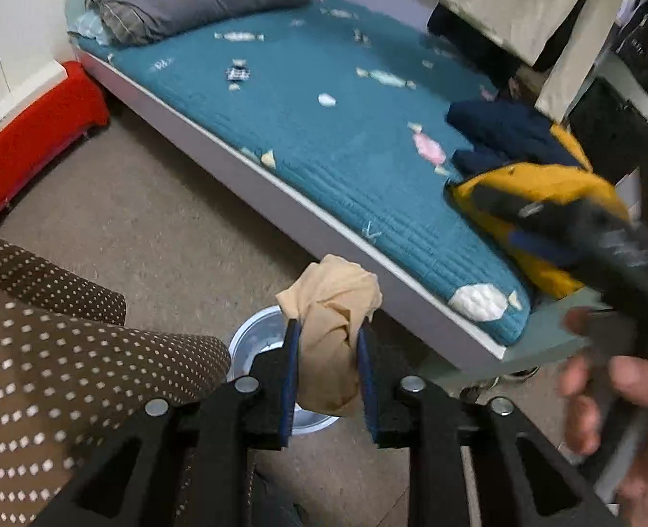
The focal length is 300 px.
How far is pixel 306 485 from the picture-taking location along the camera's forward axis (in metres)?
0.623

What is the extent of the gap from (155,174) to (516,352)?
1.175m

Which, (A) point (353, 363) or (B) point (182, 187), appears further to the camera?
(B) point (182, 187)

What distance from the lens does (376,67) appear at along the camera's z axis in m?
0.731

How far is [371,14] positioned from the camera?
103.1 centimetres

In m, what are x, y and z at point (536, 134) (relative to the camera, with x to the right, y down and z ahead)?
(0.463, -0.274, 0.475)

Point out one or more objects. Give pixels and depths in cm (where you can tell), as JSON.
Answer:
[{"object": "brown dotted cloth", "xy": [34, 355]}, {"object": "crumpled beige wad", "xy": [330, 312], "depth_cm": 11.5}, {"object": "pale blue bin", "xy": [253, 340]}]

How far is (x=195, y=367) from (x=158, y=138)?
3.624 feet

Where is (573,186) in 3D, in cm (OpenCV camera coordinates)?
(43.5, -12.9, 36.6)

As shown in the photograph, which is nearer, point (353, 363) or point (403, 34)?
point (353, 363)

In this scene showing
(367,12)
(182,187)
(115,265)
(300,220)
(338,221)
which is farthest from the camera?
(367,12)

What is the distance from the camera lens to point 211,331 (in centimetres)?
75.4

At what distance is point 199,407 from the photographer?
7.2 centimetres

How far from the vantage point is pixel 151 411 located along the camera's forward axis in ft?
0.211

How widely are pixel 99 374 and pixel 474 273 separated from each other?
0.496 m

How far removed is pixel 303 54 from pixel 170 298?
0.806 metres

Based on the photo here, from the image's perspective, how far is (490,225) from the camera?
0.450m

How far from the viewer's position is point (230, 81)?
1.933ft
